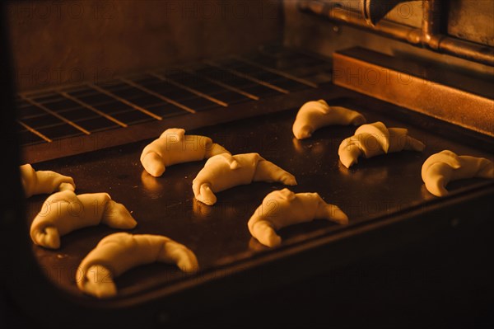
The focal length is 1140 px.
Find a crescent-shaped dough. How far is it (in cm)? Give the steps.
Location: (128, 259)
Opposite edges: (77, 273), (184, 246)
Size in pixels = √((184 − 77)² + (273 − 246)²) = 110 px
Physical size ≈ 9.5 cm
Depth = focal length × physical size ÷ size in pixels = 1140 × 9.5 ÷ 110 = 98.5 cm
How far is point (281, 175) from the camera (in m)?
1.154
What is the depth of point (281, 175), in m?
1.154
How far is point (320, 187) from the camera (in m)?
1.146
